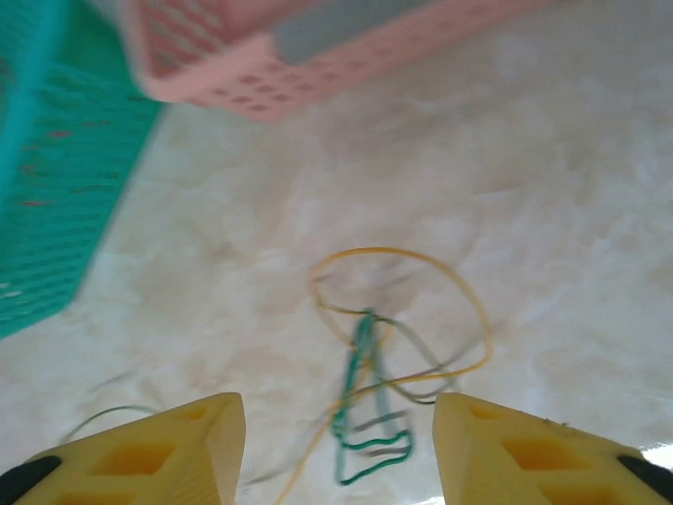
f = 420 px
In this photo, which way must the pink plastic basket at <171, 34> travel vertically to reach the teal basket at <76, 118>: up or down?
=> down
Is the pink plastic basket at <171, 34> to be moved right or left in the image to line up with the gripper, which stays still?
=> right
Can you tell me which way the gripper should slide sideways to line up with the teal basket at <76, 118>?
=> left
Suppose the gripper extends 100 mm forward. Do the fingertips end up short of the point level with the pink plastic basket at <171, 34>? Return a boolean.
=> true
